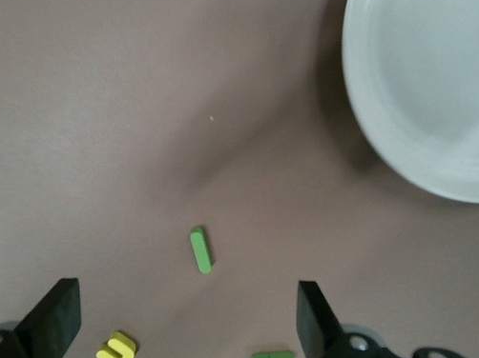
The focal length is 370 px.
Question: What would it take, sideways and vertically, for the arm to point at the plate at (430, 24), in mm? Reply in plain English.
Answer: Just 137 mm to the right and 130 mm up.

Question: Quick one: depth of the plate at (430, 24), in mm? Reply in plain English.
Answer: I'd estimate 214 mm.

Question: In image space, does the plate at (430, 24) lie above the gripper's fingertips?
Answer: Yes.

